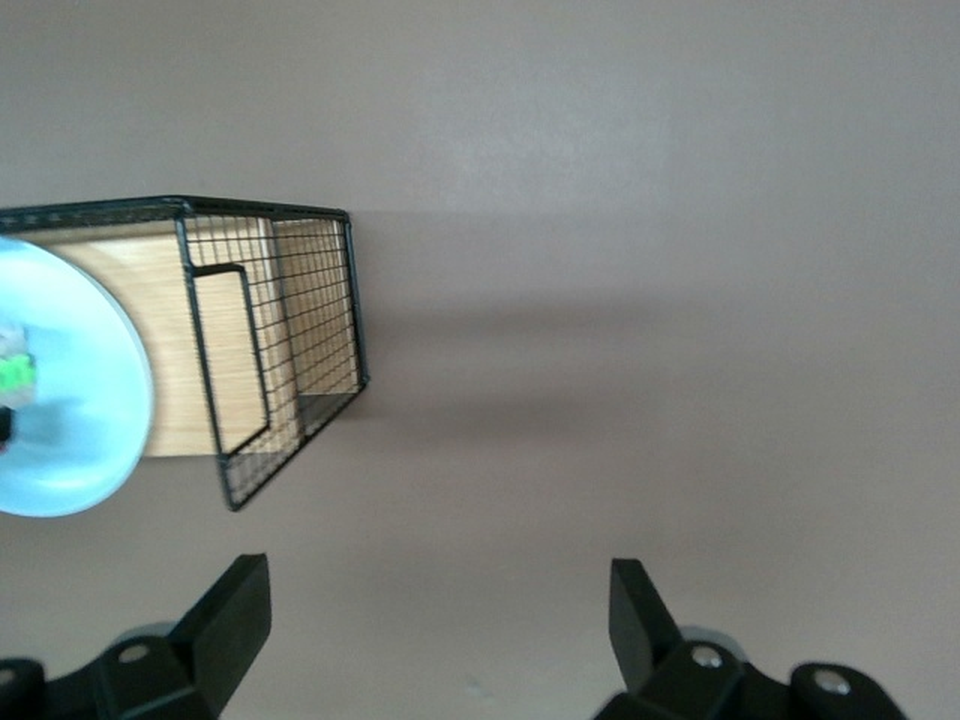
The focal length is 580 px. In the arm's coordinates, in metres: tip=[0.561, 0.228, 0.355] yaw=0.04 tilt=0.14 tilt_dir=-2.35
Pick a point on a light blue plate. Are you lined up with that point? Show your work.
Light blue plate: pixel (75, 449)
Where the gripper would land: (508, 345)
Error right in the picture ≈ -0.287 m
Error up in the picture ≈ -0.045 m
Picture right, in the arm's axes = (cos(yaw), sin(yaw)) = (cos(0.04), sin(0.04)) = (0.999, 0.040)
Picture up, in the arm's axes = (-sin(yaw), cos(yaw)) = (-0.040, 0.999)
Move = error right * picture right + error up * picture up = -0.287 * (0.999, 0.040) + (-0.045) * (-0.040, 0.999) = (-0.285, -0.056) m
New position = tip + move = (0.561, 0.228) + (-0.285, -0.056) = (0.276, 0.172) m
Distance to move = sqrt((-0.285)^2 + (-0.056)^2) = 0.290 m
Lined up (within 0.02 m)? 0.290 >= 0.02, so no
